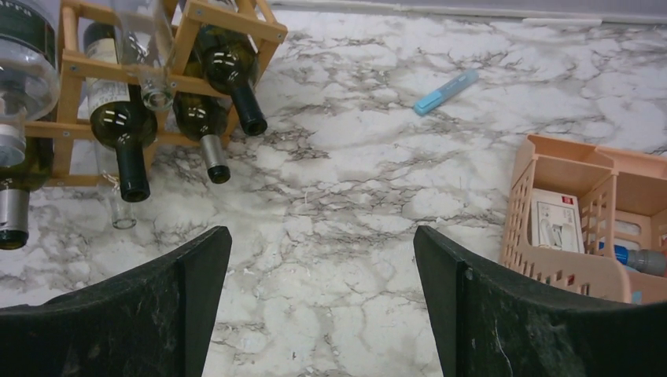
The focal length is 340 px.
The TCP must translate sideways to align with the white label seen at 107,90, by 27.2 cm to the left.
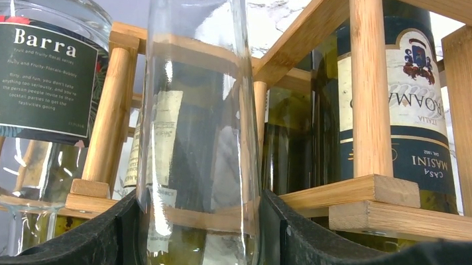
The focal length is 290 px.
The TCP must translate sideways to align with the white label seen at 413,81, by 11.0 cm to the right.
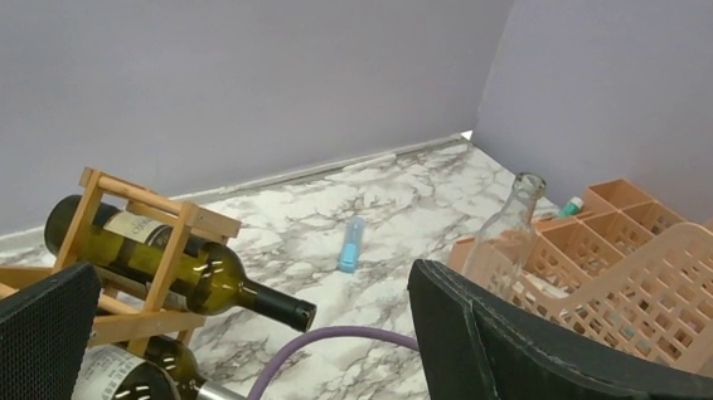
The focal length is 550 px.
The TCP must translate sideways to align with the white label seen at 127,224, by 14.5 cm to the left.
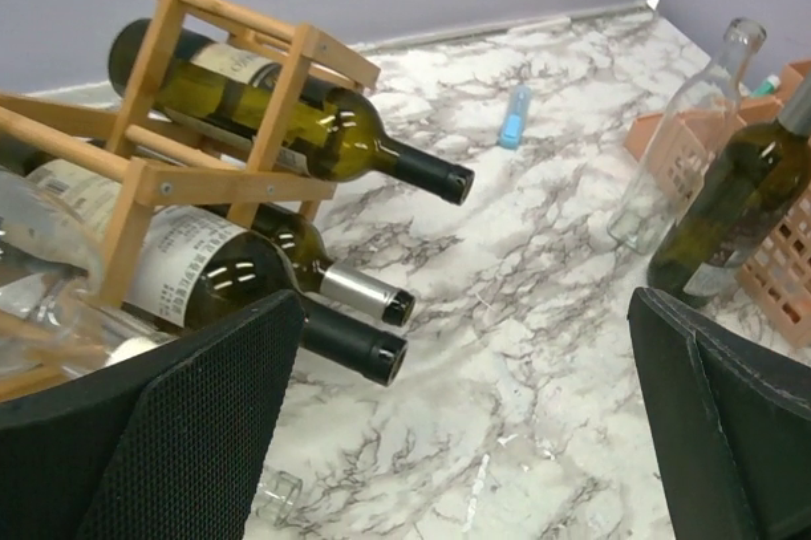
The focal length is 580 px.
The TCP must translate sideways to align with the dark bottle seen at 211,268, by 15.0 cm to the left.
